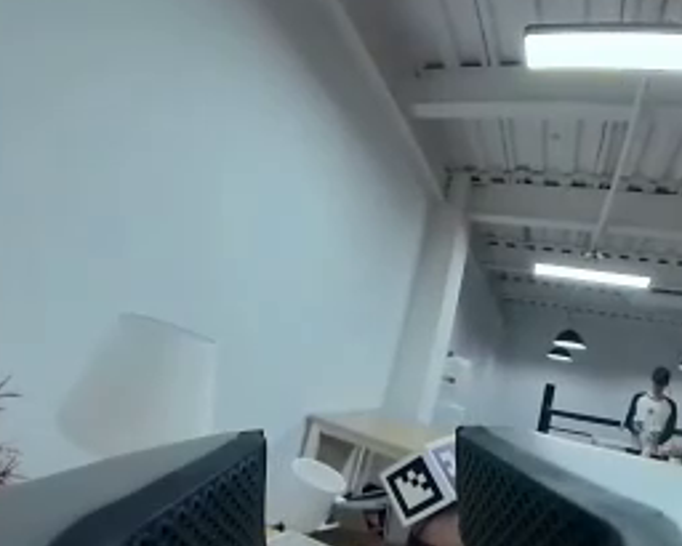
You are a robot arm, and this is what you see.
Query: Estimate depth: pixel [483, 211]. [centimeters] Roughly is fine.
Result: Roughly 335 centimeters.
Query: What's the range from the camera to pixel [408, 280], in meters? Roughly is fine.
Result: I'd say 2.90 meters.
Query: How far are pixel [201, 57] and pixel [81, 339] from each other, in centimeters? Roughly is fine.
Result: It's about 97 centimeters.
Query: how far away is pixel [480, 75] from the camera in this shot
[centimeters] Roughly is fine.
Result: Maybe 214 centimeters.
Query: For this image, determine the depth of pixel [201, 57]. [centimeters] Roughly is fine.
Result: 119 centimeters, roughly.
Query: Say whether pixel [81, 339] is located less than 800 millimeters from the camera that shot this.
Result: No.
